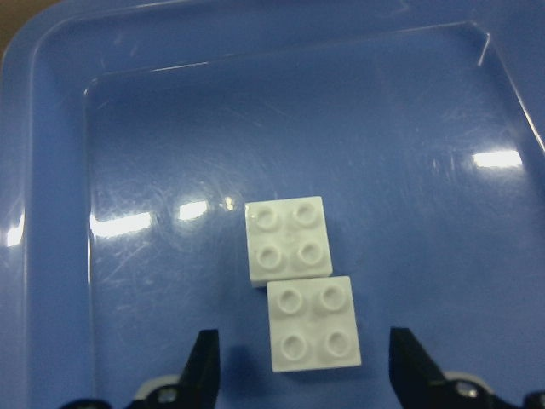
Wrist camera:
The estimated depth of the block seen at column 312, row 328 from the camera is 0.140 m.
To center the block seen at column 312, row 328 on the tool axis, the gripper moves 0.002 m to the right and 0.017 m up.
